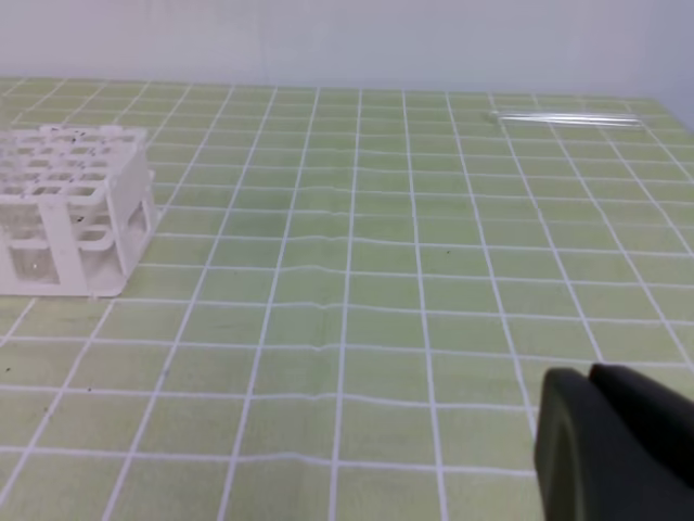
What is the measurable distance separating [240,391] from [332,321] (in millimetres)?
76

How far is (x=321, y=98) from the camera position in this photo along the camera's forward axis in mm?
719

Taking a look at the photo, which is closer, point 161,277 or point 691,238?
point 161,277

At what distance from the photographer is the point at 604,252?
459 millimetres

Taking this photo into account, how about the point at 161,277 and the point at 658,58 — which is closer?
the point at 161,277

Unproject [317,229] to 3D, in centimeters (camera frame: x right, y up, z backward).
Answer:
(-1.3, 3.6, -47.7)

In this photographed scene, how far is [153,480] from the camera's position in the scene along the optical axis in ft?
0.960

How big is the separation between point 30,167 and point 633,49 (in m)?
0.621

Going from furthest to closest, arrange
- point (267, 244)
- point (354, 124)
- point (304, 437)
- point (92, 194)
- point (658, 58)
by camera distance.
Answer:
point (658, 58) → point (354, 124) → point (267, 244) → point (92, 194) → point (304, 437)

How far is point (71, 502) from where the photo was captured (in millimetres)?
283

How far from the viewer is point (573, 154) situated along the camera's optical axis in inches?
23.65

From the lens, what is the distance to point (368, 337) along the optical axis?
1.237ft

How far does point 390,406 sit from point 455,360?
0.052m

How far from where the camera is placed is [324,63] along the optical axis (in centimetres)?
74.2

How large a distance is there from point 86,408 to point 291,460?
0.107m

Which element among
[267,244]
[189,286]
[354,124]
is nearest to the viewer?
[189,286]

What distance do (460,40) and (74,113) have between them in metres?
0.411

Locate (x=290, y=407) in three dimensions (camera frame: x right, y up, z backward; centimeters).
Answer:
(-2.3, -6.4, -33.0)

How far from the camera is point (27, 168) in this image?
15.90 inches

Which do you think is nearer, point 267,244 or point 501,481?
point 501,481

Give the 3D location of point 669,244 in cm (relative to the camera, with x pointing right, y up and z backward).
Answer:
(23.5, 2.4, -46.9)

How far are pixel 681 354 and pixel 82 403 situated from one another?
1.052ft

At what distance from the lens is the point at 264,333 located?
378 millimetres
